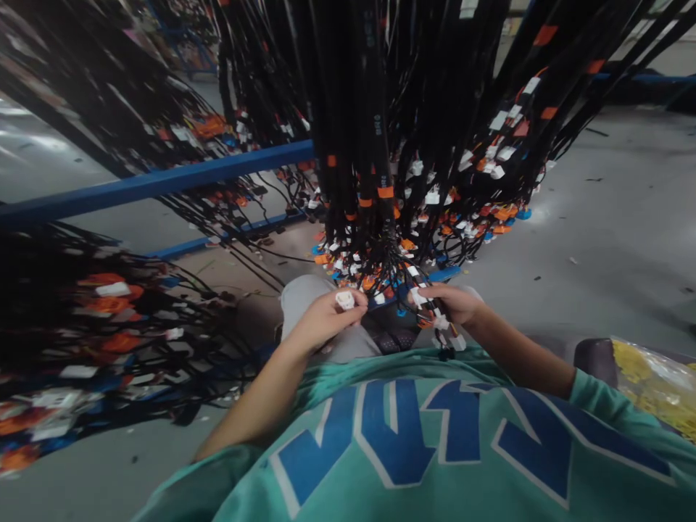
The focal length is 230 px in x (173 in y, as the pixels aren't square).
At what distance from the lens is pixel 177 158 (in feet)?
2.11

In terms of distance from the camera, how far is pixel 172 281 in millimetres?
625

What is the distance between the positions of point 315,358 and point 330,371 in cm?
3.5

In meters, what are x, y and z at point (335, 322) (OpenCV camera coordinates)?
(-0.014, 0.100, 0.282)

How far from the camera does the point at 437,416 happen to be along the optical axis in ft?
0.51

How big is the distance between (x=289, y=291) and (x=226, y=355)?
0.38 m

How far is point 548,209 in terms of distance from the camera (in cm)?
128.2

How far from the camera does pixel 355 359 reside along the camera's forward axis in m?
0.39

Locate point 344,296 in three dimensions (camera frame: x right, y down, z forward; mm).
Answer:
(-4, 57, 279)

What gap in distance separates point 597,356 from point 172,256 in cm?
152.3

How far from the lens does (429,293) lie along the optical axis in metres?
0.29

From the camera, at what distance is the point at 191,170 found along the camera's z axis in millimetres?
542

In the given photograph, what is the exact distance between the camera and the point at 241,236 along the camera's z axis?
1.02m

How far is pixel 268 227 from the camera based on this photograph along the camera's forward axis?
1037mm

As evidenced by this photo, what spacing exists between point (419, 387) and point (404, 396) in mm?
18

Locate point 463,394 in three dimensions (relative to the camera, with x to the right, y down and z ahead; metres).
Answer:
(0.091, 0.140, 0.169)
